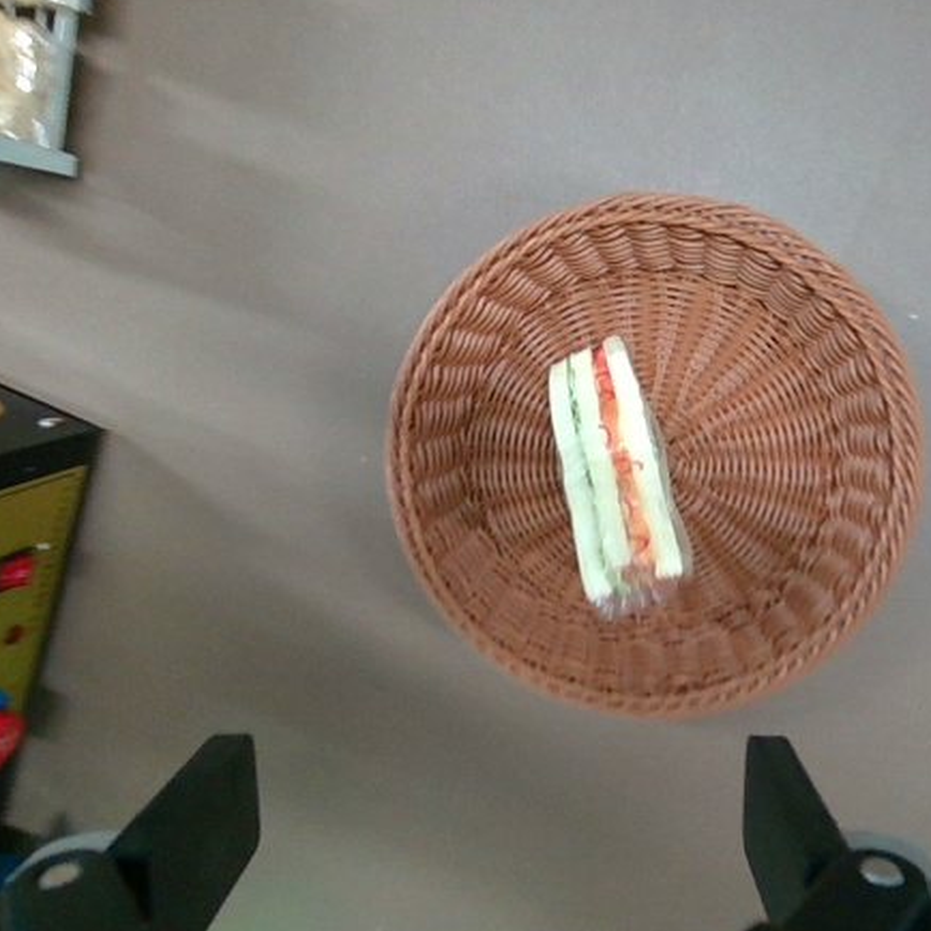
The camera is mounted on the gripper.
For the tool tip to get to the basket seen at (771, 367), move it 129 mm to the right, 64 mm up and 325 mm forward.
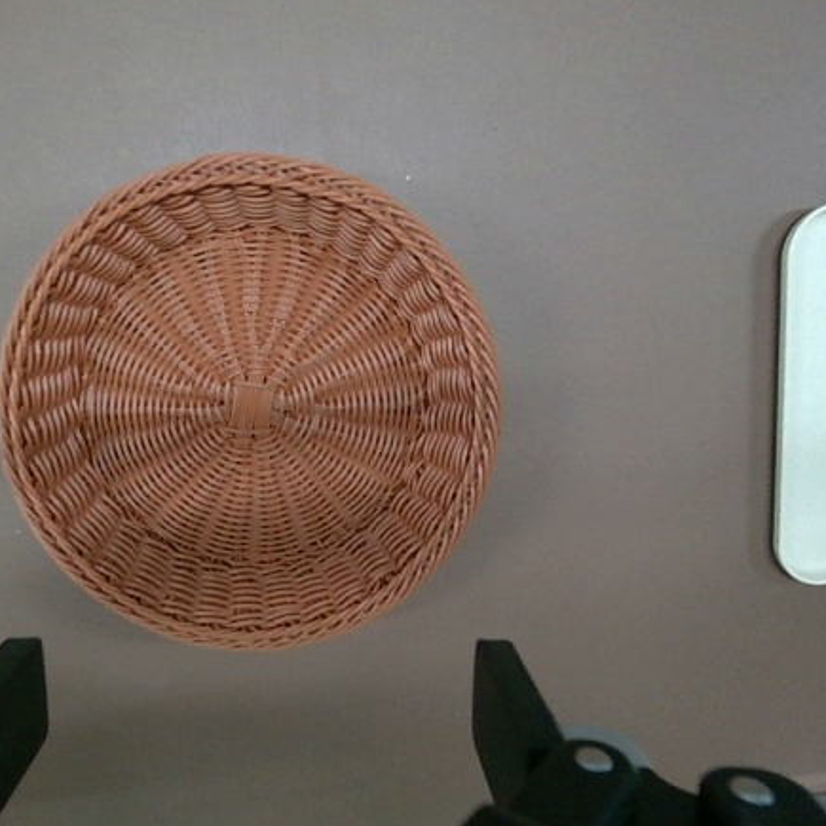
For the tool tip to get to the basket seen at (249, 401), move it 30 mm to the left, 11 mm up and 305 mm forward.
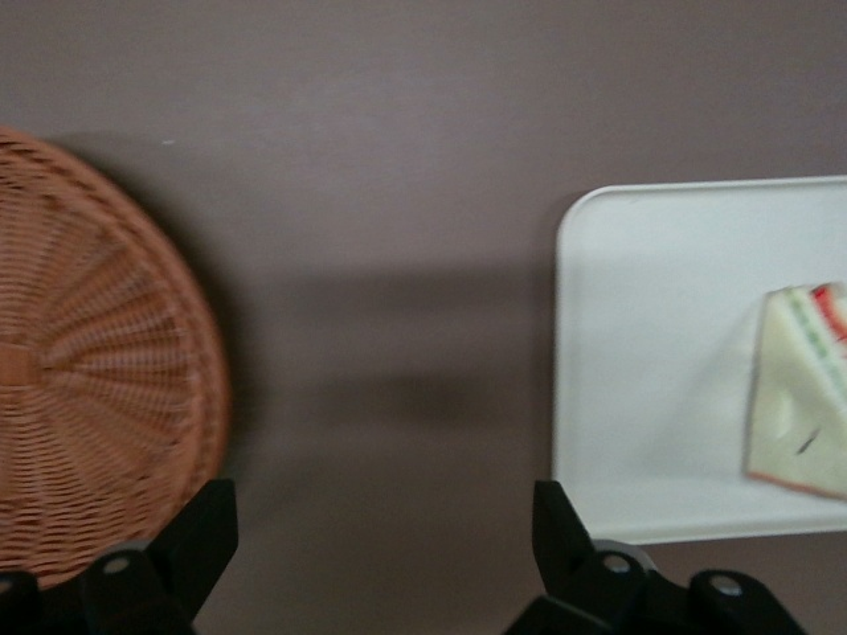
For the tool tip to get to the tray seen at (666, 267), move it 175 mm to the right, 59 mm up and 194 mm forward.
